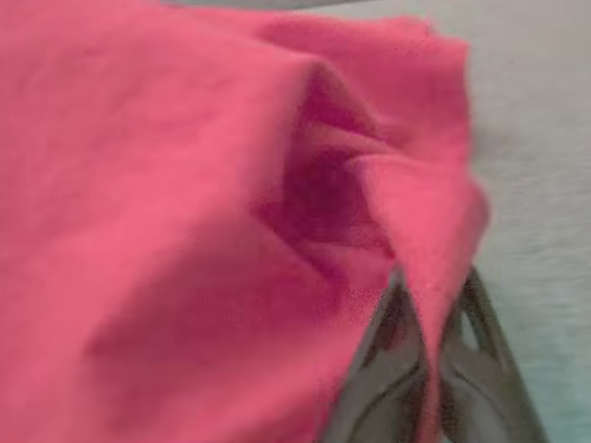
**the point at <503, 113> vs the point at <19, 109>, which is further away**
the point at <503, 113>

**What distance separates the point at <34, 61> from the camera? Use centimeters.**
about 13.6 cm

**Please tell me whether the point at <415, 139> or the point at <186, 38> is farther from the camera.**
the point at <415, 139>

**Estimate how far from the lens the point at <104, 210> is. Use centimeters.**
about 12.6 cm

